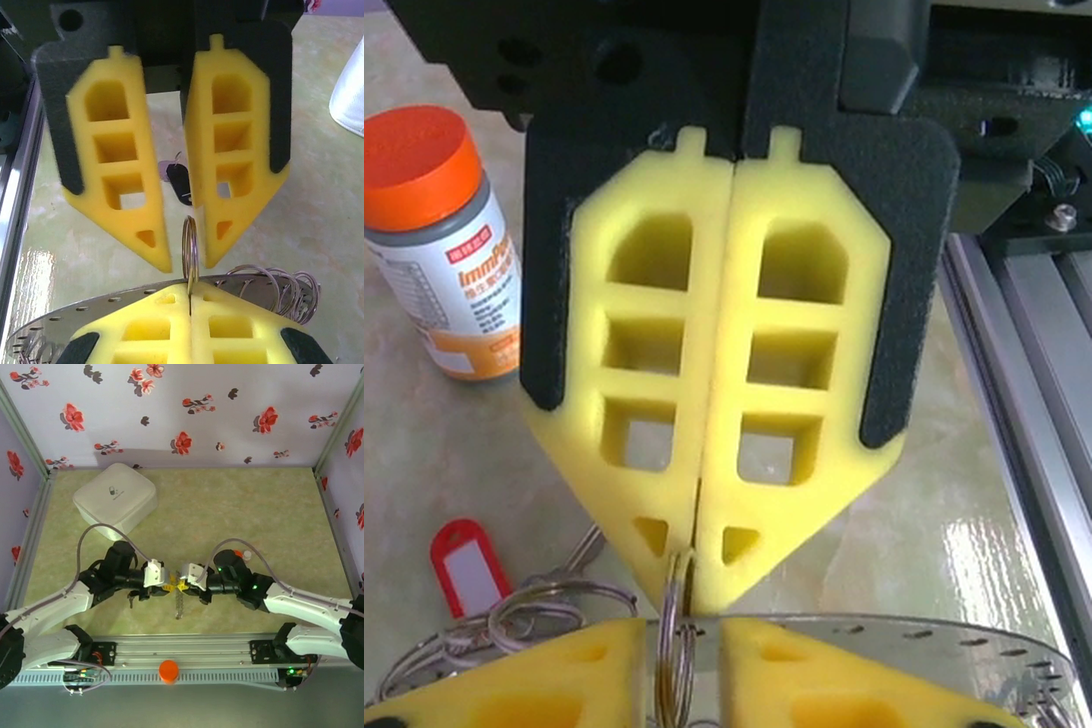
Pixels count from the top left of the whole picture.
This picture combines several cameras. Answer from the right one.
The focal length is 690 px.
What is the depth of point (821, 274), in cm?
9.2
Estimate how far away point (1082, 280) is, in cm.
31.3
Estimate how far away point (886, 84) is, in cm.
8.0
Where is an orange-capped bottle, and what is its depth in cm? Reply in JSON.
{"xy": [429, 236], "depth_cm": 24.5}
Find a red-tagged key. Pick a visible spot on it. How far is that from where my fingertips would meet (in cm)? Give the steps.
Where the fingertips would meet: pixel (682, 608), depth ~ 9.5 cm
Red-tagged key: pixel (464, 565), depth ~ 25.6 cm
Forward = object depth - fingertip depth = 25.6 - 9.5 = 16.1 cm
Right of the fingertips ~ -7.9 cm
Down from the fingertips ~ 3.5 cm
Straight-line distance = sqrt(forward**2 + right**2 + down**2) = sqrt(16.1**2 + (-7.9)**2 + 3.5**2) = 18.3 cm
